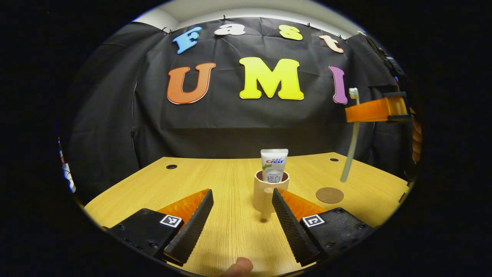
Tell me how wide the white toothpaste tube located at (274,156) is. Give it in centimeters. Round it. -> approximately 4 centimeters
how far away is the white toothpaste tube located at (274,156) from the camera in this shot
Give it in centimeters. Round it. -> approximately 19 centimeters
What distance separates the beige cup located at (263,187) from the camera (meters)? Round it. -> approximately 0.21 meters
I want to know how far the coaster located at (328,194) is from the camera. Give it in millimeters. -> approximately 255 millimeters
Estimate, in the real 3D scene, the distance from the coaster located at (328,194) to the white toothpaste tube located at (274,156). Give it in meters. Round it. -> approximately 0.25 meters
